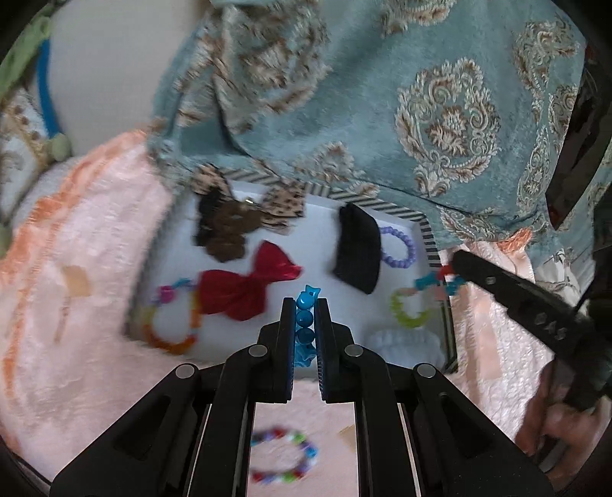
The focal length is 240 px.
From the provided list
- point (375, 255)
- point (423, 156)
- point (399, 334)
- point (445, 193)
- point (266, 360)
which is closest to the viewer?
point (266, 360)

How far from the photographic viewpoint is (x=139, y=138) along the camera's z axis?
32.9 centimetres

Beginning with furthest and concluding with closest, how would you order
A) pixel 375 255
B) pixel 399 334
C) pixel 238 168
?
pixel 238 168 > pixel 375 255 > pixel 399 334

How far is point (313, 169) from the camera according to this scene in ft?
1.08

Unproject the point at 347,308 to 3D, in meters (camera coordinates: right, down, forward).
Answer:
(0.048, 0.062, 0.245)

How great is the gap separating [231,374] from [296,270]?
0.18m

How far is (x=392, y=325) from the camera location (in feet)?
0.79

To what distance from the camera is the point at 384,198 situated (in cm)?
33.6

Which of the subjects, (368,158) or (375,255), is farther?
(368,158)

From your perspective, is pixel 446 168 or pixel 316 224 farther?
pixel 446 168

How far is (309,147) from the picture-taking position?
32.3 centimetres

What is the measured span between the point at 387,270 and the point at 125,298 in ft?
1.01

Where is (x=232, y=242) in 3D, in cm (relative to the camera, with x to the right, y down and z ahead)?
(-7.4, -0.9, 24.2)

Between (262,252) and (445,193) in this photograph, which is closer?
(262,252)

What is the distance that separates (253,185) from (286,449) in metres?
0.30

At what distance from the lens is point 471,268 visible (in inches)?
5.01

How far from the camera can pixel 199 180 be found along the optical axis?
25.0 centimetres

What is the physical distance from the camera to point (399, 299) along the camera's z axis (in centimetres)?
26.4

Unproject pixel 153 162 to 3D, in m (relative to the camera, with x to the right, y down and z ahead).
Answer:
(-0.217, -0.128, 0.278)

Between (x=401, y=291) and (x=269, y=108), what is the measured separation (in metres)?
0.31

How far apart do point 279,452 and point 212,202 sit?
0.843ft

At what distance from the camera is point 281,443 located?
153 millimetres

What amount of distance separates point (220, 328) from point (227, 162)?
0.23 meters
